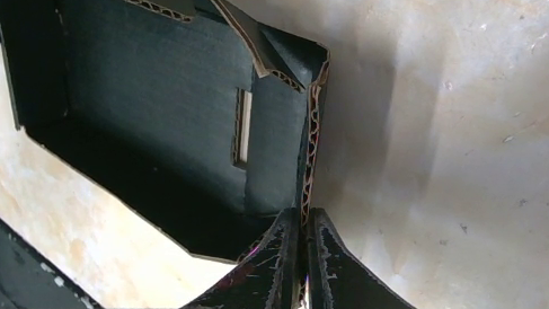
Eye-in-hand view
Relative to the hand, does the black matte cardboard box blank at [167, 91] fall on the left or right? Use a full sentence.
In this image, the black matte cardboard box blank at [167, 91] sits on the gripper's left.

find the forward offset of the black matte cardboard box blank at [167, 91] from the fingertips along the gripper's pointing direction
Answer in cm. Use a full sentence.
Counting only the direction the gripper points, the black matte cardboard box blank at [167, 91] is ahead of the jaw tips by 6 cm.

